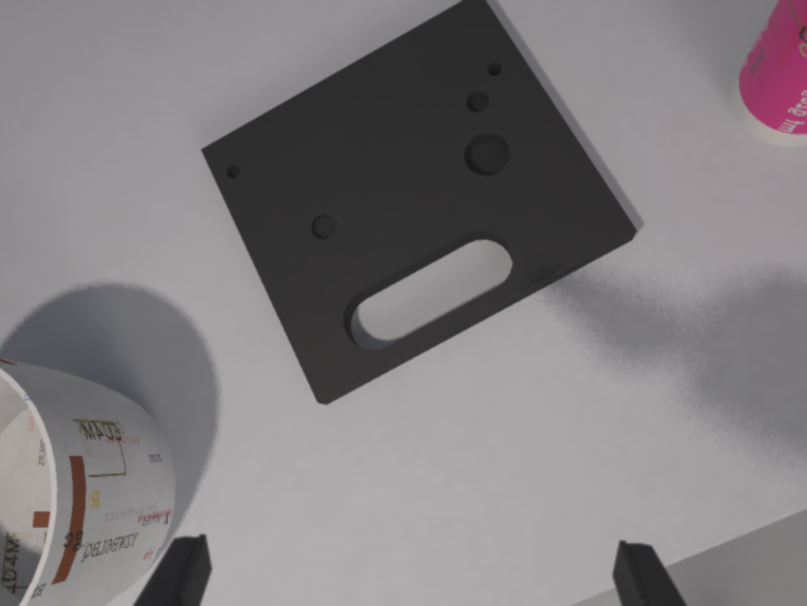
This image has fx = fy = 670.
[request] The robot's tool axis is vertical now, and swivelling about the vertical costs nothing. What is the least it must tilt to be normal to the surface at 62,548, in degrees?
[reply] 90°.
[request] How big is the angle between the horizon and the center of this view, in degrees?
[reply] 74°.
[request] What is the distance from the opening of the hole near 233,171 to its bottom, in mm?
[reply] 5mm.
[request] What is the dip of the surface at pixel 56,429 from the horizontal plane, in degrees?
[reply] 90°.
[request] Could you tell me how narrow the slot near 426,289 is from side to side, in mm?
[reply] 35mm.
